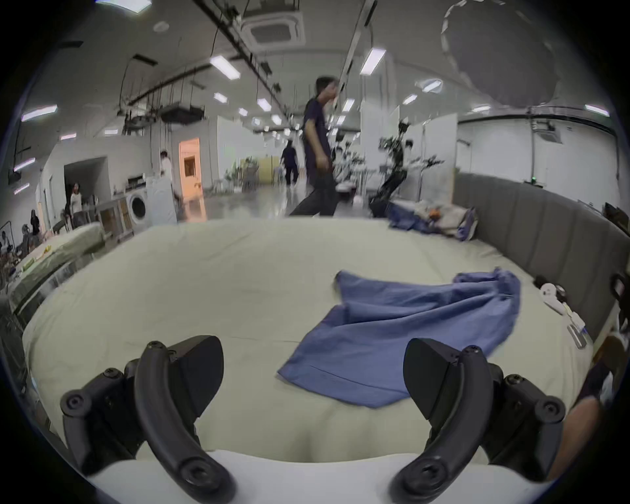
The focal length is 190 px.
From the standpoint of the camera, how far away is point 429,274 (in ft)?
1.504

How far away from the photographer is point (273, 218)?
957 mm

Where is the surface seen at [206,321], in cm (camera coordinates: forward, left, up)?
(29.6, 20.3, -12.7)

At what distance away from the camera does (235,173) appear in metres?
5.961

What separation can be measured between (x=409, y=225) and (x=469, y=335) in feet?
2.215

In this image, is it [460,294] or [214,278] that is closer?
[460,294]

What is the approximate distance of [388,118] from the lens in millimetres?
4569

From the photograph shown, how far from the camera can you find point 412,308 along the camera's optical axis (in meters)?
0.327

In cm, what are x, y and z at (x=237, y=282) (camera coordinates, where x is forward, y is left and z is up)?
(42.0, 18.6, -7.1)

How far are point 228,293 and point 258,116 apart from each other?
25.555ft

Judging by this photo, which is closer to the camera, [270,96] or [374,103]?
[374,103]

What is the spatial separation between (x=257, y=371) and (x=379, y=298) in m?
0.268

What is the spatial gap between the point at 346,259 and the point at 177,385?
514 millimetres

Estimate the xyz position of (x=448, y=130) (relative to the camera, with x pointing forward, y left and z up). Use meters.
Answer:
(1.864, -1.941, 1.787)

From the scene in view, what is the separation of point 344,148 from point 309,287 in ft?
14.057

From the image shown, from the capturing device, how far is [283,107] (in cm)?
580.9

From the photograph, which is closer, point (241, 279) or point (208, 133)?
point (241, 279)

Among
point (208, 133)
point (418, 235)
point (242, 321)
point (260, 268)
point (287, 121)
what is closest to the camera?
point (242, 321)

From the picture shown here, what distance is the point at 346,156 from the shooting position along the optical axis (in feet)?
12.829

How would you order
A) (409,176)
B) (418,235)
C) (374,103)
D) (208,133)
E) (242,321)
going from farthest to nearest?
(208,133) > (374,103) > (409,176) > (418,235) > (242,321)

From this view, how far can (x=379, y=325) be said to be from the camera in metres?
0.291

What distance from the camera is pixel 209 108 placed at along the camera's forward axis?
492.5cm

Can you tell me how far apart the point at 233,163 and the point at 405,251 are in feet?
22.909
